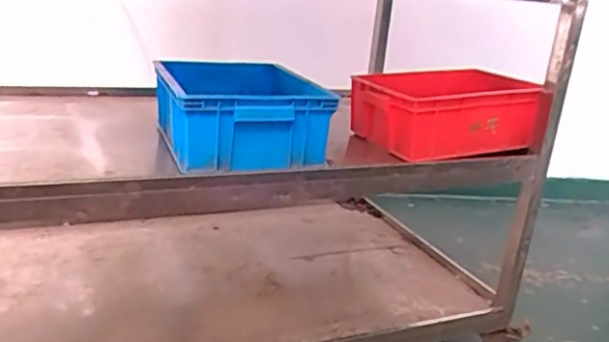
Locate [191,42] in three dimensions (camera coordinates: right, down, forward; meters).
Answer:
(-0.411, -0.471, 2.058)

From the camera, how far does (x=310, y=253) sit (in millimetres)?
1724

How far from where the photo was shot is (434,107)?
48.13 inches

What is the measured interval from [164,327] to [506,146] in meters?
0.880

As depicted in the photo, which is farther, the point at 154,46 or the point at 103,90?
the point at 154,46

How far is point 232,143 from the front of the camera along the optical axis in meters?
1.073

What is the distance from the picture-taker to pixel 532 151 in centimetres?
129.7

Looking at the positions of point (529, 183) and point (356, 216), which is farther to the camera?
point (356, 216)

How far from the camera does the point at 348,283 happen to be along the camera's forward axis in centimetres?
158.0

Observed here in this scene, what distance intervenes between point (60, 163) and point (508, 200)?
1831mm

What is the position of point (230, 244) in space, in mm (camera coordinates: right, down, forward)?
(-224, 224, 1708)

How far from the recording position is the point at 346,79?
208.5cm

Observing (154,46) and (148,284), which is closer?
(148,284)

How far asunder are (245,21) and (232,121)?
1.172m

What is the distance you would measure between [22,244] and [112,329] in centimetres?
48.6

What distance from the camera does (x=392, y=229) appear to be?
75.00 inches

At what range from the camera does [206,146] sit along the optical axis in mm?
1045

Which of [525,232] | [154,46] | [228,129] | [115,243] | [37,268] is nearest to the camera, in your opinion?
[228,129]

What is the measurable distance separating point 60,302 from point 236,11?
1221mm

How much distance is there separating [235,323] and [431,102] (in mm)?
674

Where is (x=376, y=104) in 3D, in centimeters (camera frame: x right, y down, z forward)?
(17.2, -15.8, 134.9)

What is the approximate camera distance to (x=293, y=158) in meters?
1.111

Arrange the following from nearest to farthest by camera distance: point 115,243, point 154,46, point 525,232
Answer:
point 525,232, point 115,243, point 154,46
